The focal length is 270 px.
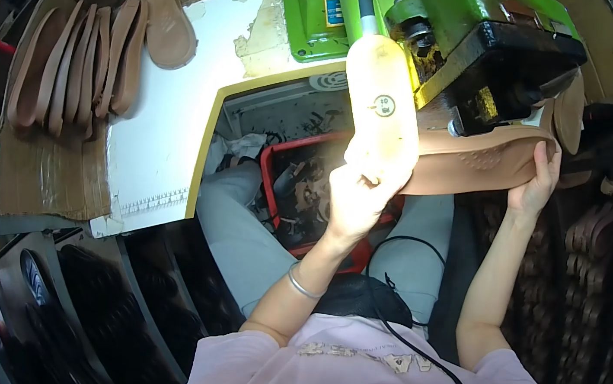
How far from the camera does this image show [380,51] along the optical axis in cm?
12.4

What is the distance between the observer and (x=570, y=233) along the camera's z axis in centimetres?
50.2

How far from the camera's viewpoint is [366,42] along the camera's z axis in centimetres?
12.4

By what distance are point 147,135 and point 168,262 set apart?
0.469 meters

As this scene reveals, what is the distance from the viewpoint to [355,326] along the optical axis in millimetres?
353

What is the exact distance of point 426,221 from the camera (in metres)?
0.577

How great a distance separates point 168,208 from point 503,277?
563 millimetres

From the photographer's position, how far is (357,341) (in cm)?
32.1

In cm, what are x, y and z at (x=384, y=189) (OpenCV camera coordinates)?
(8.4, -0.2, 27.8)

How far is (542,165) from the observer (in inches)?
9.80

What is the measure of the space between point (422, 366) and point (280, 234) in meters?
0.811

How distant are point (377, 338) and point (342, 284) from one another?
0.153 metres

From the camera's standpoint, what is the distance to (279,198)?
3.147ft

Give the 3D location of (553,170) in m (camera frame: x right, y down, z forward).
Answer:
(0.353, -0.028, 0.260)

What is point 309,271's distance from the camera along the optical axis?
0.330 metres

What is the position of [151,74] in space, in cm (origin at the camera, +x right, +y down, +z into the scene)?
(-31.8, -22.4, 42.7)
